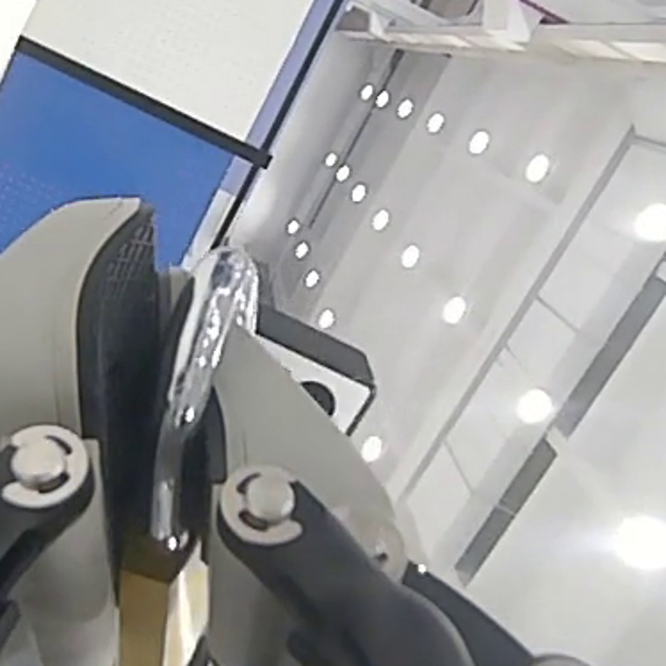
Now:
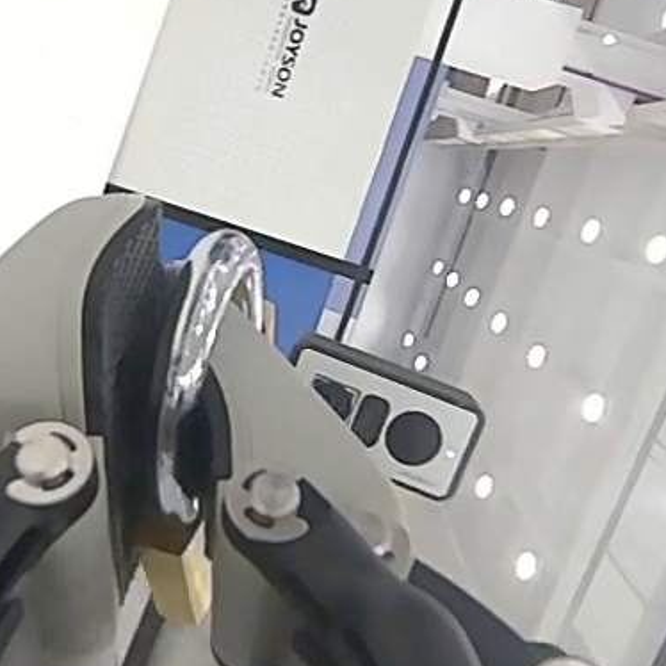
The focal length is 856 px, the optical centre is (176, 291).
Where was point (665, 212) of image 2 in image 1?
[549, 133]
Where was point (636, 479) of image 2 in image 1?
[482, 380]
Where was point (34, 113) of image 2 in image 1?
out of view
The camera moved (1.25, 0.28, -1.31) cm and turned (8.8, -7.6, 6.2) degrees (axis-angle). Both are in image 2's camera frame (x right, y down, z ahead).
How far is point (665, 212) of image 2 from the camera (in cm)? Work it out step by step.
In image 1: (549, 133)
Lens distortion: too large to triangulate
Depth by eye ≈ 602.3 cm
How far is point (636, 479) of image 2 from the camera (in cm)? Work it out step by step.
In image 1: (482, 380)
Lens distortion: too large to triangulate
Depth by eye ≈ 575.8 cm
